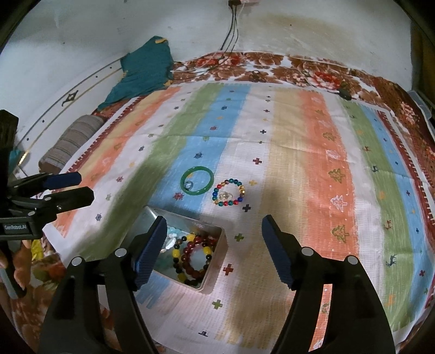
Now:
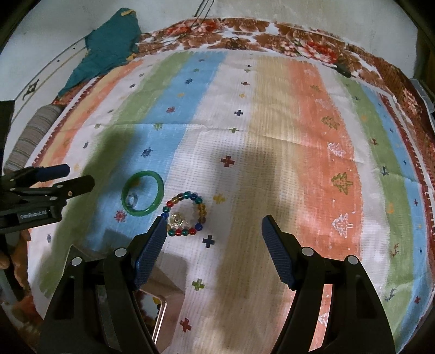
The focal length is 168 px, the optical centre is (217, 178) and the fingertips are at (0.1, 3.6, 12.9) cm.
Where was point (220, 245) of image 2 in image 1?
[254, 210]
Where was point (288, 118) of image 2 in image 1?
[298, 134]
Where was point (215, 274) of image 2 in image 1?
[252, 228]
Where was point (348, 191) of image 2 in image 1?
[342, 181]
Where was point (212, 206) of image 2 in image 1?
[248, 187]
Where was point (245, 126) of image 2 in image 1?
[268, 140]
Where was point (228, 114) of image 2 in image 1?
[256, 132]
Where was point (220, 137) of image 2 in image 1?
[251, 146]
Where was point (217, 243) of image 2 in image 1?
[252, 209]
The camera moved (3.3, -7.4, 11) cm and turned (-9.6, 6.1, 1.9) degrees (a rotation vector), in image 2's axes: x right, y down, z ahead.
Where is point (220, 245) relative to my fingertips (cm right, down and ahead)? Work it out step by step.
In image 1: (254, 210)
Lens distortion: small
With the camera's turn undone = (254, 210) rotated by (9.6, -6.1, -1.9) degrees = (236, 180)
Parallax in y = 180 − 245 = -65 px
Pixels from centre = 180 − 178 = 2 px
Depth = (focal length × move down − pixels from centre × move ahead) ÷ parallax = (168 × (-7.4) − 2 × 11) ÷ (-65) = (-1243.2 − 22) ÷ (-65) = -1265.2 ÷ (-65) = 19.5 cm
Right of the camera ≈ 0.4 cm
Down from the camera ≈ 8.3 cm
Offset = (right, down, depth) − fingertips = (0.4, 8.3, 19.5) − (0.1, 3.6, 12.9) = (0.3, 4.7, 6.6) cm
Between the fingers? no
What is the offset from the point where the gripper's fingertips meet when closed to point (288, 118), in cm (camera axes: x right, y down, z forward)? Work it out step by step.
In image 1: (298, 134)
Lens distortion: too large to triangulate
Estimated depth ≈ 27.7 cm
Right of the camera ≈ 13.2 cm
Down from the camera ≈ -11.0 cm
Offset = (right, down, depth) − fingertips = (13.2, -11.0, 27.7) − (0.1, 3.6, 12.9) = (13.1, -14.6, 14.8) cm
Between the fingers? no
